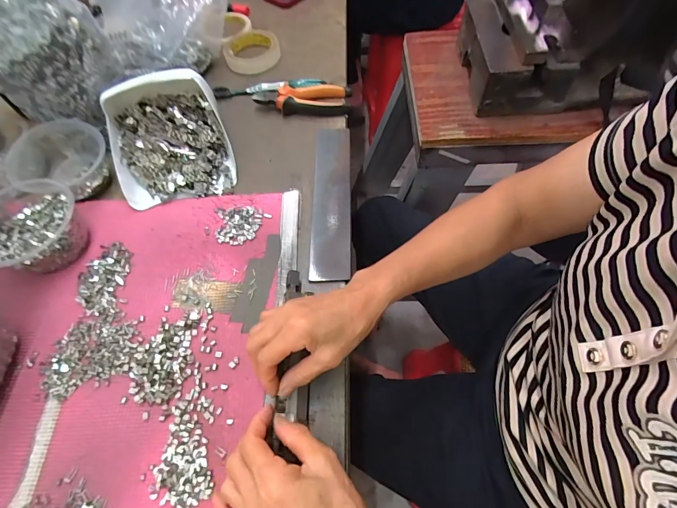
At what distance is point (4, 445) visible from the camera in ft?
1.124

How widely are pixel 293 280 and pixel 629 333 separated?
29.8 cm

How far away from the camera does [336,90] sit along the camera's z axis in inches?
22.35

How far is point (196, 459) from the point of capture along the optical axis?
32.3cm

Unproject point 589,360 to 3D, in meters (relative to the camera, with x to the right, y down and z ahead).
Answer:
(0.192, 0.081, 0.270)

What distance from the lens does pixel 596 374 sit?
0.873ft

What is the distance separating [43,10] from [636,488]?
721mm

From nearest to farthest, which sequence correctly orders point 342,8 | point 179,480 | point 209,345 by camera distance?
point 179,480 < point 209,345 < point 342,8

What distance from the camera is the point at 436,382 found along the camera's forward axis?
573 millimetres

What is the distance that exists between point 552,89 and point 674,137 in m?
0.386

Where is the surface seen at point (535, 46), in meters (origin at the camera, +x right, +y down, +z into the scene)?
(0.290, -0.306, 0.521)

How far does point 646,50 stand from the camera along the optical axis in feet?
1.679

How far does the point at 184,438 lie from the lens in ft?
1.092

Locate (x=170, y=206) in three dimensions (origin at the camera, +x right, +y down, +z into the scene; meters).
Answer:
(-0.225, -0.063, 0.472)

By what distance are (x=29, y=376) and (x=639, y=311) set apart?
0.550m

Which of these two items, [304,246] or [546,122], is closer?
[304,246]

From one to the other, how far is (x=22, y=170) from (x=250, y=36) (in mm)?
431

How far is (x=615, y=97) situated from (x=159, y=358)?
73.1cm

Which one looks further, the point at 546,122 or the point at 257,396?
the point at 546,122

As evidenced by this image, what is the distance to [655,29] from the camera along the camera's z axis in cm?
49.0

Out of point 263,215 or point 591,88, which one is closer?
point 263,215

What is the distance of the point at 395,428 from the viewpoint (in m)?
0.541

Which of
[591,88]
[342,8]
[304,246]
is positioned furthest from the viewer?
[342,8]
